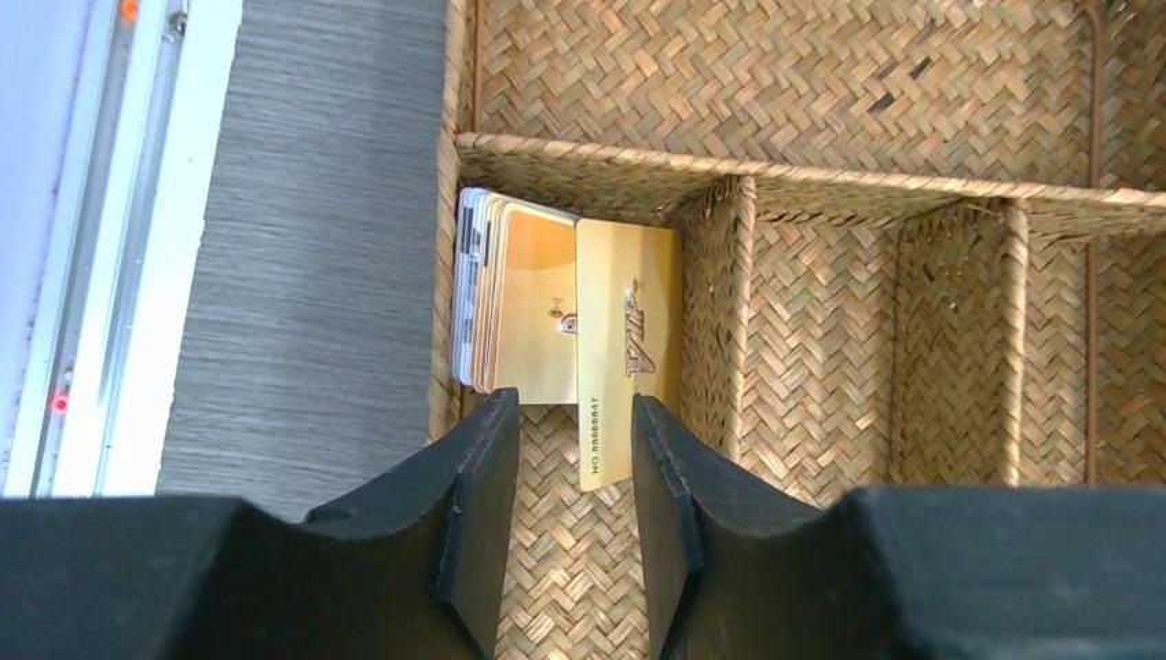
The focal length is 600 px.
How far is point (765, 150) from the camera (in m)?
0.228
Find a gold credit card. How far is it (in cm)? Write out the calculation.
Position in the image: (624, 253)
Endpoints: (629, 224), (629, 476)
Apparent size = 476 − 224 = 252 px
True size ≈ 8.1 cm
Distance from the camera = focal length × true size ÷ apparent size = 600 × 8.1 ÷ 252 = 19.3 cm
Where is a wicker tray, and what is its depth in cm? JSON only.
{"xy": [884, 288], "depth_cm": 22.9}
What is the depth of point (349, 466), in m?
0.214
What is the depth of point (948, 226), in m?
0.204
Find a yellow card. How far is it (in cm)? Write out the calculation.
Position in the image: (532, 340)
Endpoints: (530, 206), (530, 403)
Apparent size = 403 − 206 = 197 px
True size ≈ 5.5 cm
Distance from the camera = focal length × true size ÷ apparent size = 600 × 5.5 ÷ 197 = 16.8 cm
